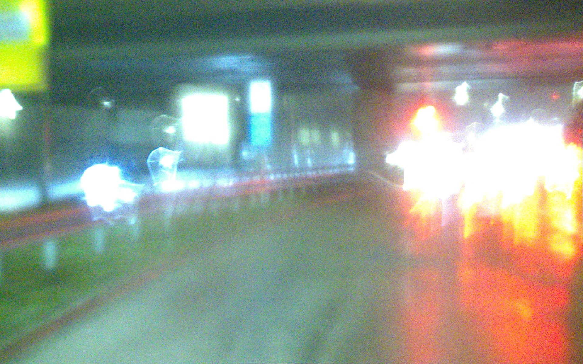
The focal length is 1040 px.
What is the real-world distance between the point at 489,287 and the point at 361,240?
627cm

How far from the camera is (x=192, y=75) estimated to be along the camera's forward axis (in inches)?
1145

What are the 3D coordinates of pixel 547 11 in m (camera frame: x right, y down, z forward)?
(7.79, -4.99, 31.37)

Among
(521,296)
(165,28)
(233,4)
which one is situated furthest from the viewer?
(165,28)

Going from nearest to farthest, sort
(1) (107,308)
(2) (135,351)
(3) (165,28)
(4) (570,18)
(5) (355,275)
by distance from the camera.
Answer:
(2) (135,351)
(1) (107,308)
(5) (355,275)
(4) (570,18)
(3) (165,28)

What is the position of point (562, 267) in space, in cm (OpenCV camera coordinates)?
(411, 133, 1563)

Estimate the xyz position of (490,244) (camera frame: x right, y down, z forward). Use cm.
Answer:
(352, 115, 1820)

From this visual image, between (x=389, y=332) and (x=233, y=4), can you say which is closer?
(x=389, y=332)

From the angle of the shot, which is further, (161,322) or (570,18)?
(570,18)

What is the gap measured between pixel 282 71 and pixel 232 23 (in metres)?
6.79

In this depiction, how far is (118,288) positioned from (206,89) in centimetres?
1842

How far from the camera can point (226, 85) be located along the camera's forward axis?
29.4m

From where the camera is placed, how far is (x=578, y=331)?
10024mm

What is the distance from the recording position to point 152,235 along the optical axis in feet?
61.1

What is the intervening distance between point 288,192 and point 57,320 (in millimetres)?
20382

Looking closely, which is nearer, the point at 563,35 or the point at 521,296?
the point at 521,296

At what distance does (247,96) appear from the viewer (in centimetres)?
2947

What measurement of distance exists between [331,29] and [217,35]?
4260 millimetres

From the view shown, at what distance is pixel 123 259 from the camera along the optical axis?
14019 millimetres

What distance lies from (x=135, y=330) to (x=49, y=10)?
723 centimetres

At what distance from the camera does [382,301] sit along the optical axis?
1163cm

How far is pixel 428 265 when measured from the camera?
15.8 meters

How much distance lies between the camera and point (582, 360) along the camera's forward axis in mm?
8450
